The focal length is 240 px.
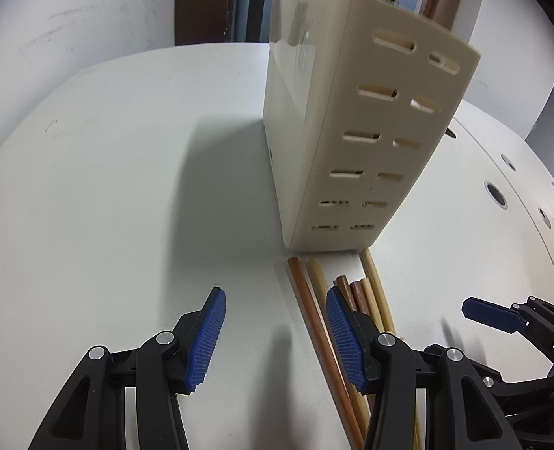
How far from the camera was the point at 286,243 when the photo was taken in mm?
163

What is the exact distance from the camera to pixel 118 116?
0.26 m

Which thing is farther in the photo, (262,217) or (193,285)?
(262,217)

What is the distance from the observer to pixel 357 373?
6.4 cm

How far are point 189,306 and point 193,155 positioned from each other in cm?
14.6

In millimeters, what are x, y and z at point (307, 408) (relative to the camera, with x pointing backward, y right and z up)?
(-104, 17, -100)

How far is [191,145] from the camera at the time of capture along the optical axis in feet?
0.74

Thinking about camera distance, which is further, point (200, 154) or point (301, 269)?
point (200, 154)

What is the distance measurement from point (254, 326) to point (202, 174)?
13.5cm

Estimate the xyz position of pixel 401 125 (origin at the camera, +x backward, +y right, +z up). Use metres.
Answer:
(-0.087, 0.052, 0.042)

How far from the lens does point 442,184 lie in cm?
25.2

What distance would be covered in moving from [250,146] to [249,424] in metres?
0.23

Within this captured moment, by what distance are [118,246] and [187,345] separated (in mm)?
118

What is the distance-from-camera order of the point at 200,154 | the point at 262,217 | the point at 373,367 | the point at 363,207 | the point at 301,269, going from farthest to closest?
the point at 200,154, the point at 262,217, the point at 301,269, the point at 363,207, the point at 373,367

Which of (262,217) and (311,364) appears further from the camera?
(262,217)

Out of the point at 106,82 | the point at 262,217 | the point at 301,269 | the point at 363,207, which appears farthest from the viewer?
the point at 106,82

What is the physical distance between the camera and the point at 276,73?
0.525 feet

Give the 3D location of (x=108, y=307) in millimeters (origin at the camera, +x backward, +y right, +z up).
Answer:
(-120, -107, -52)

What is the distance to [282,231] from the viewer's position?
0.17 meters

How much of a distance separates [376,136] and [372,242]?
0.09 m

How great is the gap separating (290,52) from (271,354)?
170 mm

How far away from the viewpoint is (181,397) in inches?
3.87

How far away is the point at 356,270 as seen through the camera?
16.2cm
